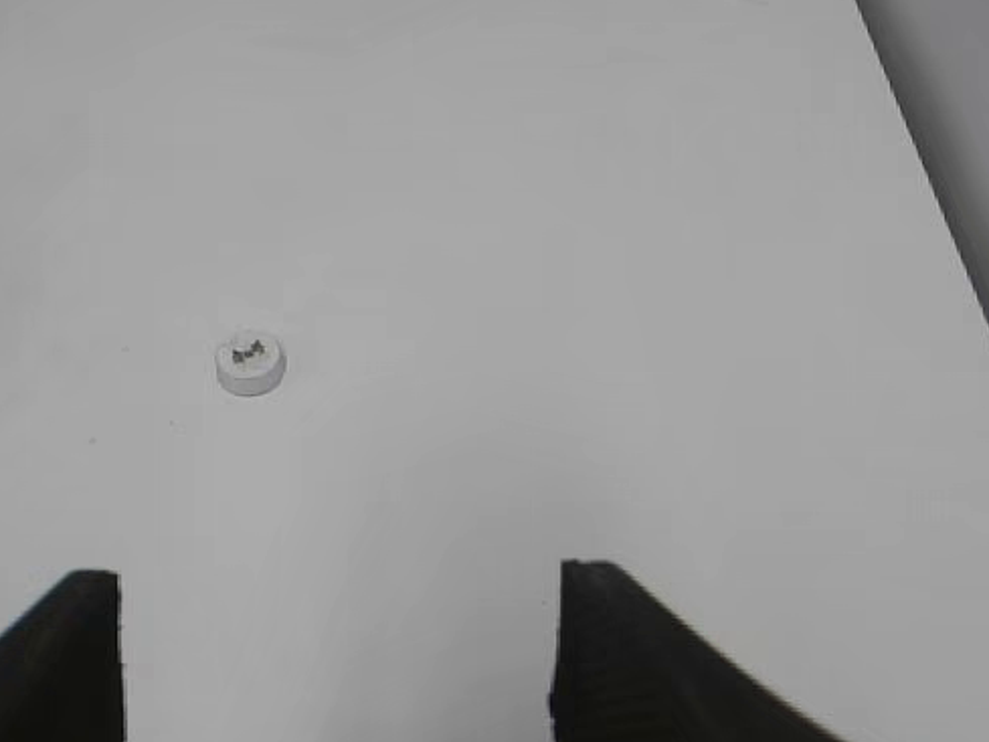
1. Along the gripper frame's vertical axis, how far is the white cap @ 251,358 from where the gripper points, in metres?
down by 0.072 metres
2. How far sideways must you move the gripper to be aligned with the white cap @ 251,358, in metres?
left by 0.033 metres
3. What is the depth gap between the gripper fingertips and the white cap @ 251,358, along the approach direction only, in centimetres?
29.7 centimetres
